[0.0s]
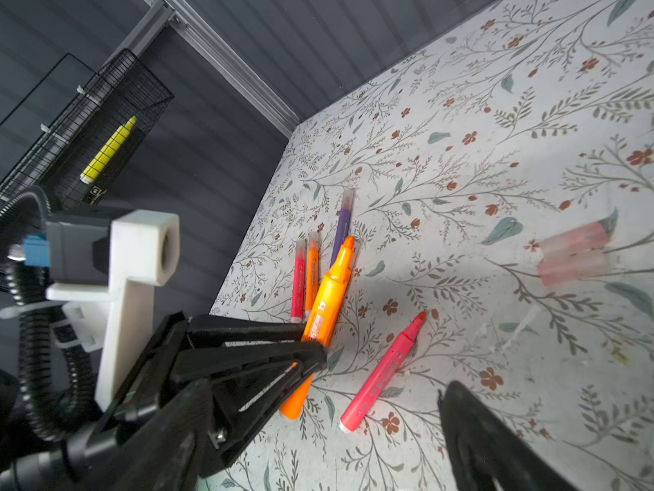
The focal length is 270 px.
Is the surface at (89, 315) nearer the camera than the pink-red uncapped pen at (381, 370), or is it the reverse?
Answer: surface at (89, 315)
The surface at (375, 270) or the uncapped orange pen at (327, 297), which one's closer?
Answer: uncapped orange pen at (327, 297)
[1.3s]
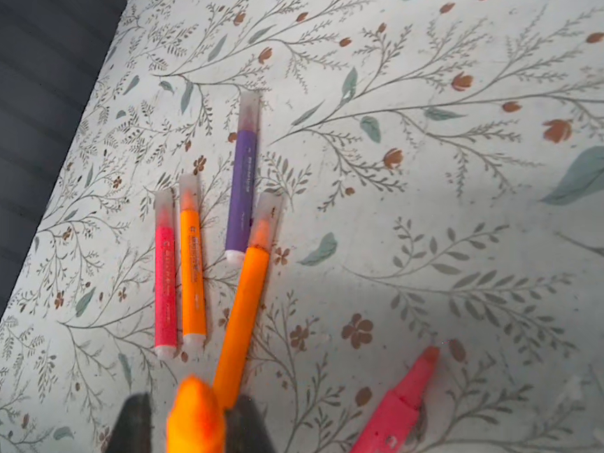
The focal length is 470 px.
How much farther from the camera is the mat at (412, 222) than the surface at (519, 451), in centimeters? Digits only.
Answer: 5.4
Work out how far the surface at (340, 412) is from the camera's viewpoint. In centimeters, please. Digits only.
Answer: 25.6
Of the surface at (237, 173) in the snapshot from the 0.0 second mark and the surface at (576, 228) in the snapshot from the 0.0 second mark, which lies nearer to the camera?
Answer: surface at (576, 228) in the snapshot from the 0.0 second mark
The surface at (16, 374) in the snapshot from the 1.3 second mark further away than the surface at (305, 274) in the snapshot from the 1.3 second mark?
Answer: Yes
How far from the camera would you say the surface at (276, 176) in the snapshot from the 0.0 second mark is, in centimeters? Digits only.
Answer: 69.4
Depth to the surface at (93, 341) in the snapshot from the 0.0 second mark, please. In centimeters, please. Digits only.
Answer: 14.5
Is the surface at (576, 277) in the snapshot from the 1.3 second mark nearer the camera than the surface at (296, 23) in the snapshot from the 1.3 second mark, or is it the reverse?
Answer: surface at (576, 277) in the snapshot from the 1.3 second mark
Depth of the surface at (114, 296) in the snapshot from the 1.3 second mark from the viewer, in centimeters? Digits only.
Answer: 39.6
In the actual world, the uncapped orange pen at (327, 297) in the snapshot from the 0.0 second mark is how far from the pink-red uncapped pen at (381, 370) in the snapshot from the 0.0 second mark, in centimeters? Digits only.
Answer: 11.9
